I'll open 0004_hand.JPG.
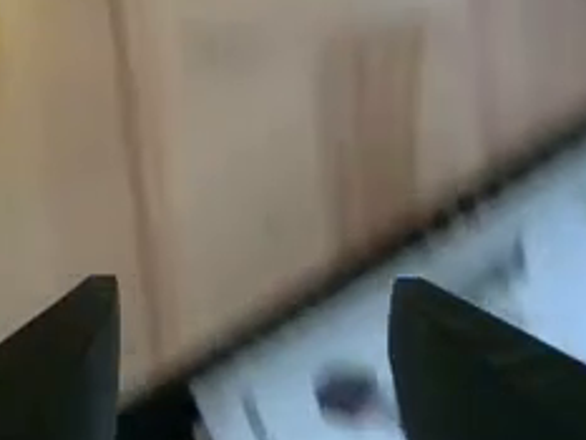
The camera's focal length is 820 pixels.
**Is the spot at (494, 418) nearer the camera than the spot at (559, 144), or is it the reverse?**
spot at (494, 418)

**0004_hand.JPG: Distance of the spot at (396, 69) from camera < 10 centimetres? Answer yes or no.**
no

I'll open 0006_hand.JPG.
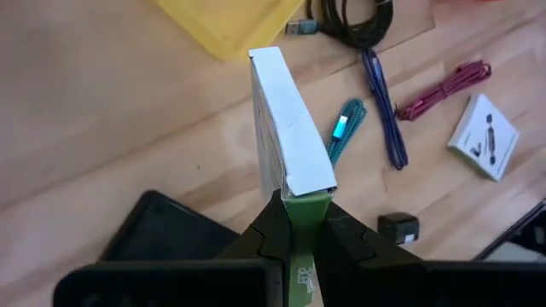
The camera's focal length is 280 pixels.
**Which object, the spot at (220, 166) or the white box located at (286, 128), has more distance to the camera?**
spot at (220, 166)

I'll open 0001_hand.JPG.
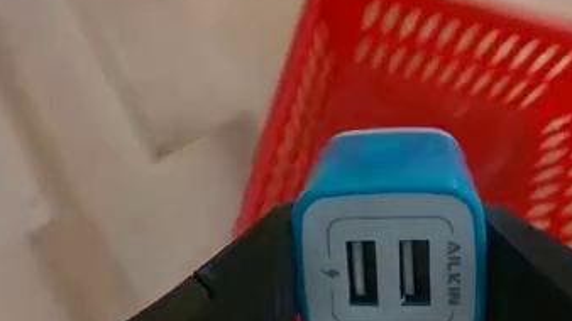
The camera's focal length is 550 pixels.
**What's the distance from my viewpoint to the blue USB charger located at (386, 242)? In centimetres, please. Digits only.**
8.9

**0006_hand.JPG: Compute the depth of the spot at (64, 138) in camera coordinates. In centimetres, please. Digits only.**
21.8

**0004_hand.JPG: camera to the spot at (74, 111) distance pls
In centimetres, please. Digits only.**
24.3

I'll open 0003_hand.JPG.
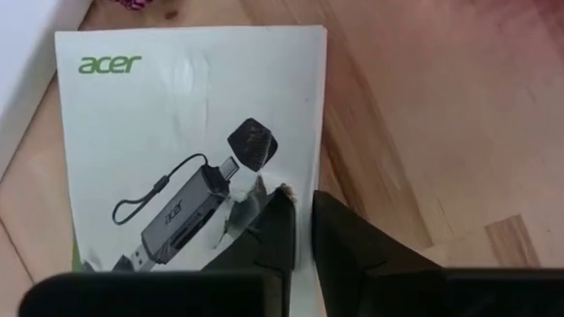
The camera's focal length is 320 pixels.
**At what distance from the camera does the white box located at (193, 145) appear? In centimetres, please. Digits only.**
10.1

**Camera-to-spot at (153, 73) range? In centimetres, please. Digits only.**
9.8

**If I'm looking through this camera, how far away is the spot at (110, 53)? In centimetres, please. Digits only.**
9.7

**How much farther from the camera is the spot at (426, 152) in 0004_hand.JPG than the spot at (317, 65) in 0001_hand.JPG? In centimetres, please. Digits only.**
3.2

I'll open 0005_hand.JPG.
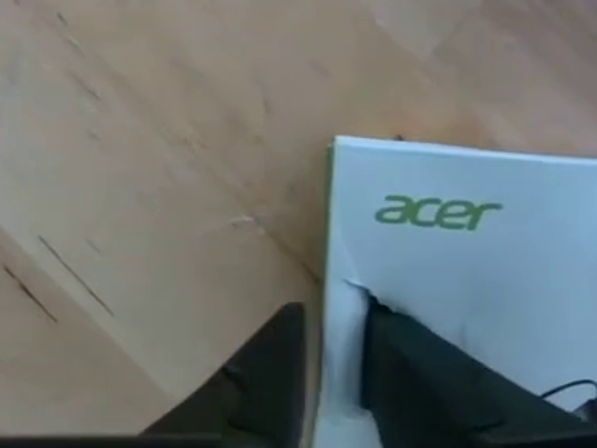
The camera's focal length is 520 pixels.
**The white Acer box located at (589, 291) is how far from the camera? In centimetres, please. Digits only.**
9.2

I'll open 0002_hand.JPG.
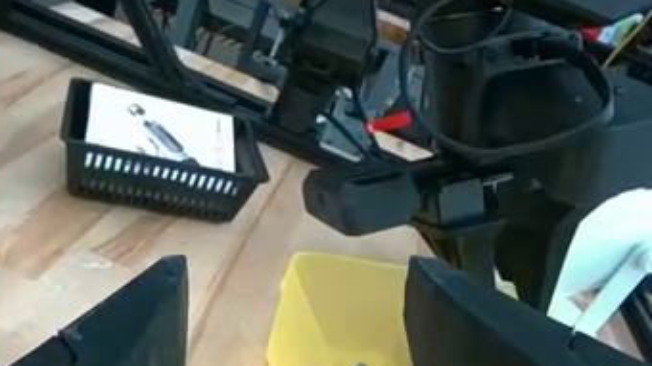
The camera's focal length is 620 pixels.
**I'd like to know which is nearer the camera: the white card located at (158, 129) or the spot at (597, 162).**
spot at (597, 162)

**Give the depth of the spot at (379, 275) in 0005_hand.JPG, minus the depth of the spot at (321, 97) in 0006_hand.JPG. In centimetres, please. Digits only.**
-20.7

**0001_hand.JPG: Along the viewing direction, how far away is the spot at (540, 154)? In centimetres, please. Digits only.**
21.3

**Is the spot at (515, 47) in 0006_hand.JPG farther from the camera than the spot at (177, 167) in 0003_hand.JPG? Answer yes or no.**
yes

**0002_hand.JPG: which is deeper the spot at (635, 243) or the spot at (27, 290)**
spot at (635, 243)

